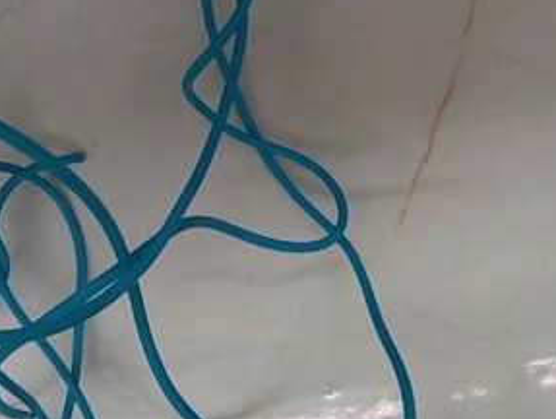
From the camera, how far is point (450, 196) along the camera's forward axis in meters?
0.147

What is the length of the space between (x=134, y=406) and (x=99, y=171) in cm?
5.0

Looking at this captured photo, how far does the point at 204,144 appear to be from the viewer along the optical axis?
14.5 centimetres

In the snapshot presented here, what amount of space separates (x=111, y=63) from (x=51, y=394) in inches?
2.74

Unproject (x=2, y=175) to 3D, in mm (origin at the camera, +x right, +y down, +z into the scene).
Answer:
(-54, -7, 146)

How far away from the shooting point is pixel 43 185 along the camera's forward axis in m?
0.146

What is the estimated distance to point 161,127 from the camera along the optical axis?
14.4 cm

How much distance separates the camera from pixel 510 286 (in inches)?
5.96

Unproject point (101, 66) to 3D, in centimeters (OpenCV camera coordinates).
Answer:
(-3.3, -2.7, 14.1)

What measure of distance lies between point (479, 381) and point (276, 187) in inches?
2.26

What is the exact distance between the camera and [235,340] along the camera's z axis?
15.4 cm

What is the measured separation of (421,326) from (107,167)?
6.9cm

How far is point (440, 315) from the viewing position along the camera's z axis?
153 mm

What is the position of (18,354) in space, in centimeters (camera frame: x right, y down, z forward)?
(-5.4, 3.0, 15.5)

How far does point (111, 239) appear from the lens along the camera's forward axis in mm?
149

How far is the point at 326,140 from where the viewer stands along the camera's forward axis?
14.5 centimetres

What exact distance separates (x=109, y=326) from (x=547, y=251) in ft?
0.288

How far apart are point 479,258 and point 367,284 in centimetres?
2.2
